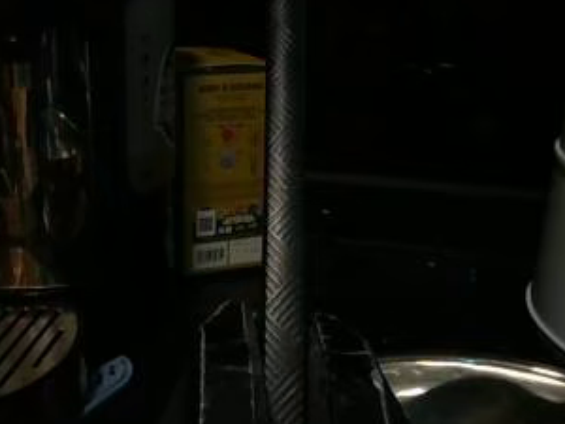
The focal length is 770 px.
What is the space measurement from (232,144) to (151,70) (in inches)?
3.85

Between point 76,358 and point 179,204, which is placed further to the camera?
point 179,204

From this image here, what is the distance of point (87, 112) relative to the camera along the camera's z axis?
0.385 meters

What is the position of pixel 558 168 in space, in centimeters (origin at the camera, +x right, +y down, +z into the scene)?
(15.1, -2.4, 44.3)

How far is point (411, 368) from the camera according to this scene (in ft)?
0.811

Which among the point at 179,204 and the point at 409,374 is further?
the point at 179,204

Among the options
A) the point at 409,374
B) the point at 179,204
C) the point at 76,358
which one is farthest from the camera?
the point at 179,204

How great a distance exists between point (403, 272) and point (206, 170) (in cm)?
15.8

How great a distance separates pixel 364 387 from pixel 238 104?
1.390 feet

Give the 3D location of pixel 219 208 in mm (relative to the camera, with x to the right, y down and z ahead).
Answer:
(-43, -3, 509)

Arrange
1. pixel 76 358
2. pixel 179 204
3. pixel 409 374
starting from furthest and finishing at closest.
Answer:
pixel 179 204 > pixel 76 358 > pixel 409 374

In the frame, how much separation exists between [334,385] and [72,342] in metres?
0.299

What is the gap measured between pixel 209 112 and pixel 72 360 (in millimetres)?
198

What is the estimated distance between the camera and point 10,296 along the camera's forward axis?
0.397 meters

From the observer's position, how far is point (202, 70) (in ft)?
1.587

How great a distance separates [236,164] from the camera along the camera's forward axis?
1.658 feet

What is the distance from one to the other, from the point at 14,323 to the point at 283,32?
305mm

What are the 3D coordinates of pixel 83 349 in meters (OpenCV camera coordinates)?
(-0.098, 0.067, 0.369)

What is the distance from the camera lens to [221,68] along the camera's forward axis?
1.601 ft

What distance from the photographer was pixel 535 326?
0.471 meters

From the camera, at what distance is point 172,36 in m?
0.436

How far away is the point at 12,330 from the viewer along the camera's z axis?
0.360 meters

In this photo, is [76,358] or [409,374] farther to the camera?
[76,358]
